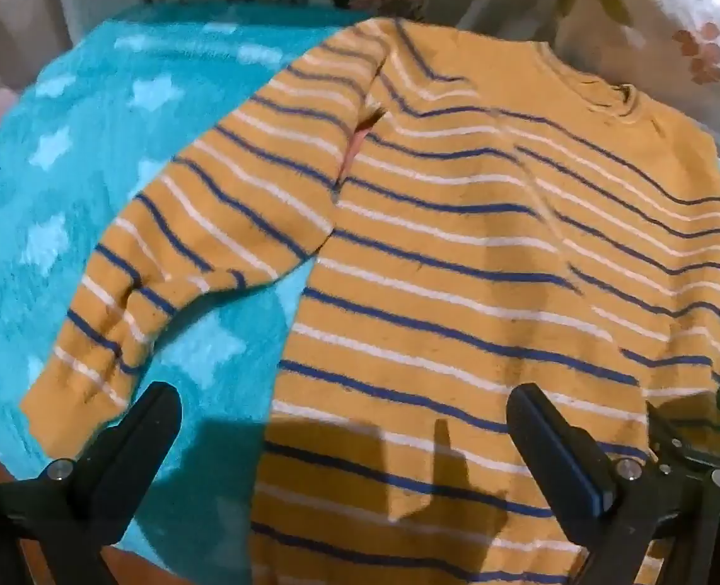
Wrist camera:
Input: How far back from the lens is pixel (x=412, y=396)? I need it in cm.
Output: 18.2cm
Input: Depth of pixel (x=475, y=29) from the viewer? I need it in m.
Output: 0.380m
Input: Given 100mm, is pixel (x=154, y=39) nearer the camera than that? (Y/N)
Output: N
